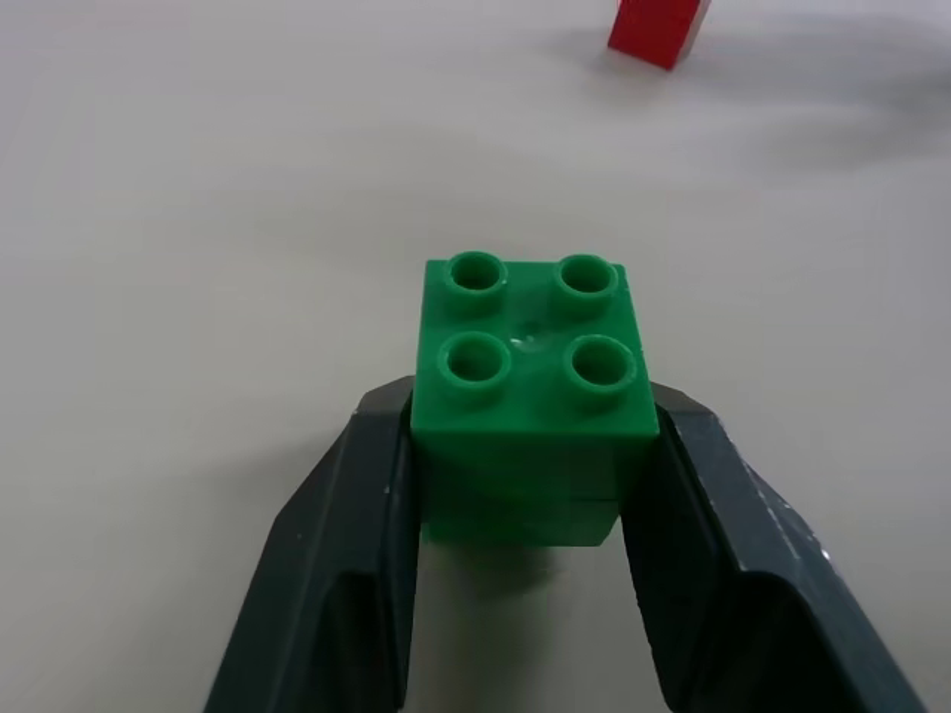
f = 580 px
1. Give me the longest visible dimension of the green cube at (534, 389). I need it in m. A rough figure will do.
The physical length of the green cube at (534, 389) comes to roughly 0.05 metres.
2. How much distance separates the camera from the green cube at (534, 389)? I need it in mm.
The green cube at (534, 389) has a depth from the camera of 75 millimetres.
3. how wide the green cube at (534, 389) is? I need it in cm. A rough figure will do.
Edge to edge, the green cube at (534, 389) spans 3 centimetres.
